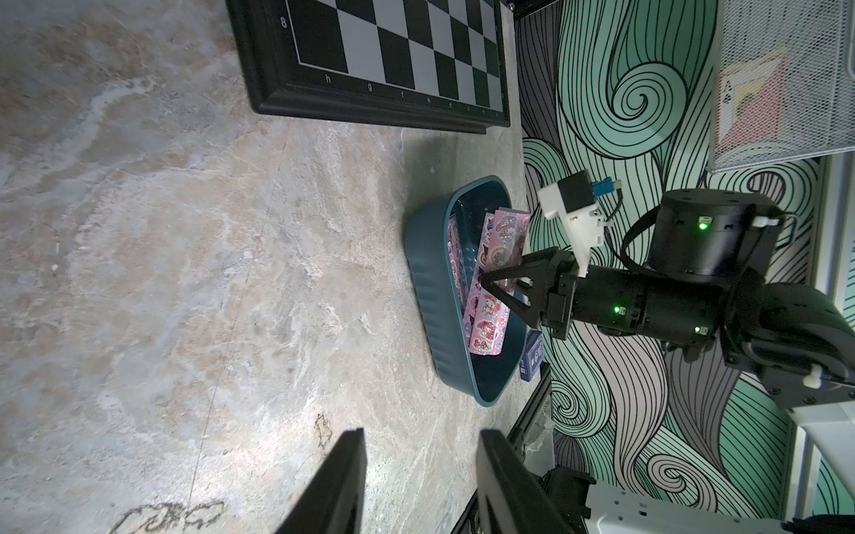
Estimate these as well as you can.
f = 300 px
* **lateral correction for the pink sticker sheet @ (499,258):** Right
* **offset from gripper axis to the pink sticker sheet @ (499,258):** 9.7 cm to the right; 6.7 cm down
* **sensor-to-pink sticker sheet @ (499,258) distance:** 37.4 cm
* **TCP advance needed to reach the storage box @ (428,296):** 21.9 cm
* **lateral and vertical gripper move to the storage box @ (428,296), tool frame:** 0.7 cm to the right; 8.3 cm down
